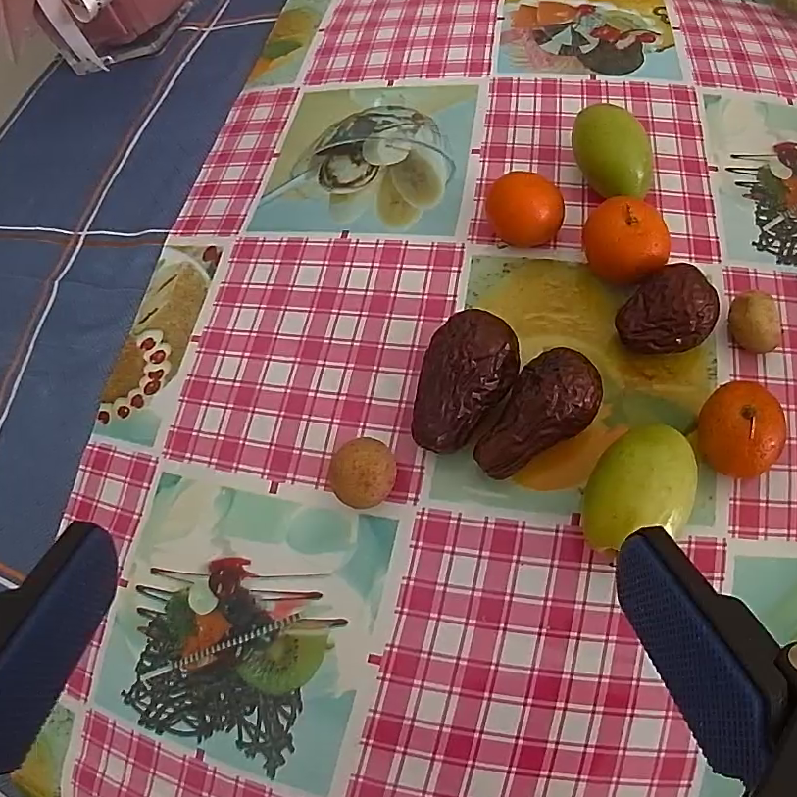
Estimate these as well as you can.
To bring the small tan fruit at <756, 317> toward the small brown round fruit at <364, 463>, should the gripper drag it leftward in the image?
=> yes
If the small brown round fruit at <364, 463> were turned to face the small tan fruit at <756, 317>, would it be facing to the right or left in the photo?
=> right
